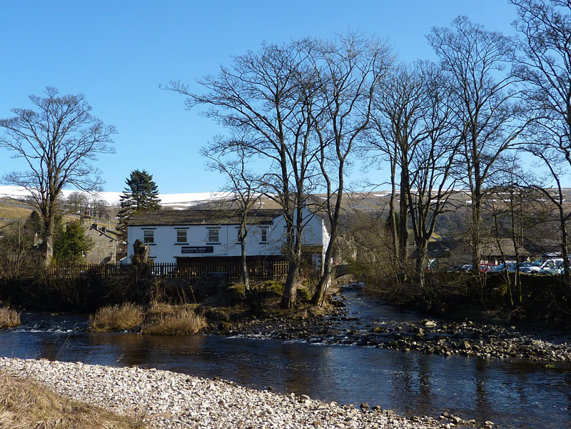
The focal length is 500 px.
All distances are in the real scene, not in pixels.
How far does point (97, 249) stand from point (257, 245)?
89.7 ft

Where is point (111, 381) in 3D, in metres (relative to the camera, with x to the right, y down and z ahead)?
(-4.16, 3.99, 11.85)

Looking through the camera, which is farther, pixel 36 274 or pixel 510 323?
pixel 36 274

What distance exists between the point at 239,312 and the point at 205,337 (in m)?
6.08

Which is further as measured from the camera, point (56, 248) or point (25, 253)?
point (56, 248)

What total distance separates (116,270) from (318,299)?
14.4m

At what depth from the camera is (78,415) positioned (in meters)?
7.34

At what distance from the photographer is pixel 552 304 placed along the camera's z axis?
21453 mm

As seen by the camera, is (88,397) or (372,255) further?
(372,255)

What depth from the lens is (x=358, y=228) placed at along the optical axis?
144ft

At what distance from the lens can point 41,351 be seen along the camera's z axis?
59.3 feet

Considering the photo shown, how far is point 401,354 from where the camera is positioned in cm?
1755

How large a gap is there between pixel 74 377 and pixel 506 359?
519 inches

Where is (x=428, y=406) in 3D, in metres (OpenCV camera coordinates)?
(3.20, 4.29, 11.09)

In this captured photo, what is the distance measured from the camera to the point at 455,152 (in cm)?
2900

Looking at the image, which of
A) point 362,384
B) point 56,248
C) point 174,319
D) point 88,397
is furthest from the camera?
point 56,248

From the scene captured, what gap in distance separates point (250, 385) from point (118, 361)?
5.58 metres

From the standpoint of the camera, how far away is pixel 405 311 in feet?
95.0

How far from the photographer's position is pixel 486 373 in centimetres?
1434

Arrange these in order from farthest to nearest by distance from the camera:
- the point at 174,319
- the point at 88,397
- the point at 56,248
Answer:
1. the point at 56,248
2. the point at 174,319
3. the point at 88,397

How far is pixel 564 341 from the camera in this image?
19.0 meters

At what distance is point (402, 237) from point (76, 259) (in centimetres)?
3197

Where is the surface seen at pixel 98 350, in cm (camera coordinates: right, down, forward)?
(-694, 505, 1842)
